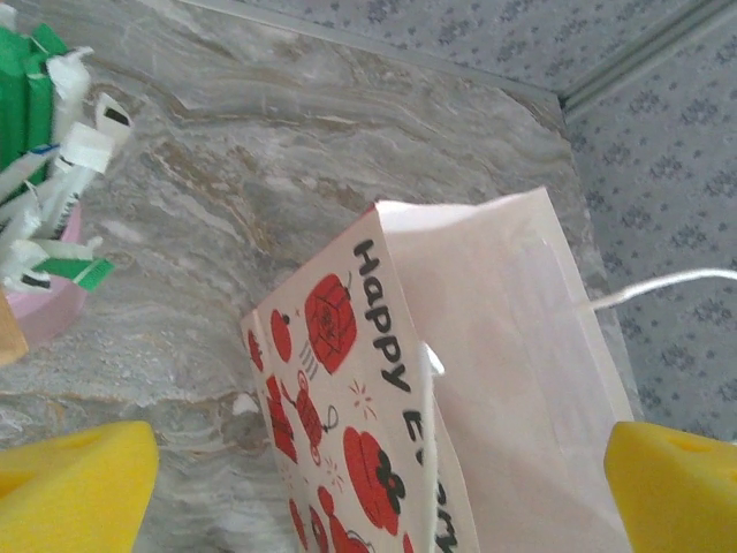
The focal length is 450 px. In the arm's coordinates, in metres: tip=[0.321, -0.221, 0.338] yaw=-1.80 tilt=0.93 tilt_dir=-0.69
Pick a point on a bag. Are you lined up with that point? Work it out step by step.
Bag: pixel (405, 375)
Spot straight below the gripper: (173, 443)
Gap right in the picture ~ 0.054 m
Gap up in the picture ~ 0.028 m
Picture right, in the arm's axes = (cos(yaw), sin(yaw)) = (cos(-1.80), sin(-1.80)) = (-0.227, -0.974)
Picture up, in the arm's axes = (-sin(yaw), cos(yaw)) = (0.974, -0.227)
Move = gap right * picture right + gap up * picture up = 0.054 * (-0.227, -0.974) + 0.028 * (0.974, -0.227) = (0.015, -0.059) m
Goal = tip + move = (0.321, -0.221) + (0.015, -0.059) = (0.336, -0.280) m
Distance to move = sqrt(0.015**2 + (-0.059)**2) = 0.061 m
Lined up (within 0.02 m)? 0.061 >= 0.02, so no
